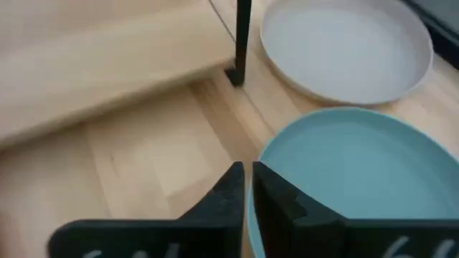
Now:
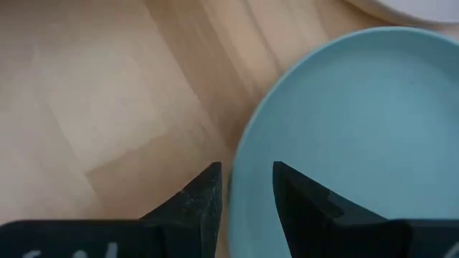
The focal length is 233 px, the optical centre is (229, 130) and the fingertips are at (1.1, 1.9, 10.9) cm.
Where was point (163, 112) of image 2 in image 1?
[209, 161]
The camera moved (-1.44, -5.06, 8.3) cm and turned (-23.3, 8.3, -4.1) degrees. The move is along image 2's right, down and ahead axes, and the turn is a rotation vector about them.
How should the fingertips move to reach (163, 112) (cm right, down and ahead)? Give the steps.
In image 1: (209, 161)
Lens distortion: small
Corrected for the turn = (209, 161) rotated by (23.3, -8.3, 4.1) degrees = (174, 61)
Shift in y = 61 - 112 = -51 px
Pixels from centre = 61 - 130 = -69 px
Depth = (focal length * move down - pixels from centre * move ahead) / shift = (233 * (-5.06) - (-69) * 8.3) / (-51) = (-1178.98 - (-572.7)) / (-51) = -606.28 / (-51) = 11.9 cm
Right of the camera = (x - centre x) * depth / focal length = (163 - 229) * 11.9 / 233 = -3.4 cm
Down from the camera = (y - centre y) * depth / focal length = (112 - 130) * 11.9 / 233 = -0.9 cm
Offset = (right, down, depth) - fingertips = (-3.4, -0.9, 11.9) - (1.1, 1.9, 10.9) = (-4.5, -2.8, 1.0) cm
Would the fingertips close on that exact spot? no
